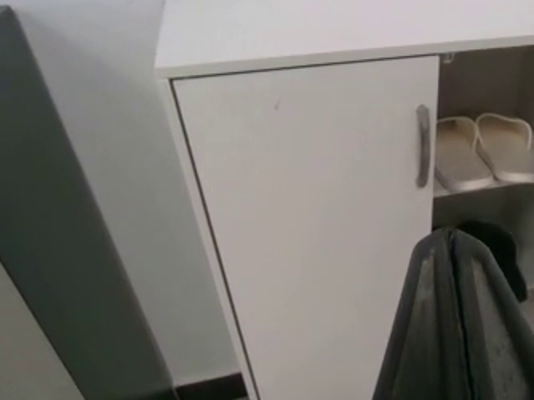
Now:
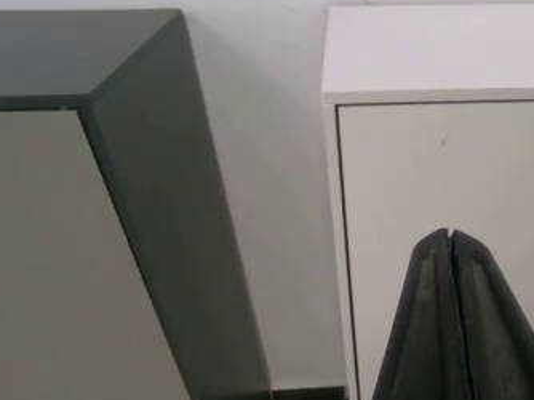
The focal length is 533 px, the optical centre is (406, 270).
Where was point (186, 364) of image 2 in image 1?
[66, 351]
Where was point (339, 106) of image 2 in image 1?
[173, 80]
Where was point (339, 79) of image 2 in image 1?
[172, 56]
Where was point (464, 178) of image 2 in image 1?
[301, 138]
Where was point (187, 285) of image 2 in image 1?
[57, 276]
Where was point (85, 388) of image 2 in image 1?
out of view
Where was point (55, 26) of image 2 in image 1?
out of view
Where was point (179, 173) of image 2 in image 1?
[33, 167]
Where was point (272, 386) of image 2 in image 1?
[173, 382]
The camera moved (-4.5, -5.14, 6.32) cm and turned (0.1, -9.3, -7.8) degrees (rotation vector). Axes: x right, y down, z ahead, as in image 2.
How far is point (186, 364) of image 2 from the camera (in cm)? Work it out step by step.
Same point in image 1: (66, 351)
Lens distortion: small
With the camera's turn undone = (66, 351) rotated by (-0.1, 9.3, 7.8) degrees = (170, 308)
Parallax in y = 308 - 364 = -56 px
Pixels from centre = 308 - 270 = 38 px
Depth = (focal length * move down - pixels from centre * move ahead) / parallax = (533 * (-5.14) - 38 * 6.32) / (-56) = (-2739.62 - 240.16) / (-56) = -2979.78 / (-56) = 53.2 cm
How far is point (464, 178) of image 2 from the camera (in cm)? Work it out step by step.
Same point in image 1: (301, 138)
Lens distortion: small
With the camera's turn undone = (301, 138) rotated by (-0.1, 9.3, 7.8) degrees = (407, 134)
Parallax in x = 407 - 464 = -57 px
Pixels from centre = 407 - 406 = 1 px
Depth = (focal length * move right - pixels from centre * move ahead) / parallax = (533 * (-4.5) - 1 * 6.32) / (-57) = (-2398.5 - 6.32) / (-57) = -2404.82 / (-57) = 42.2 cm
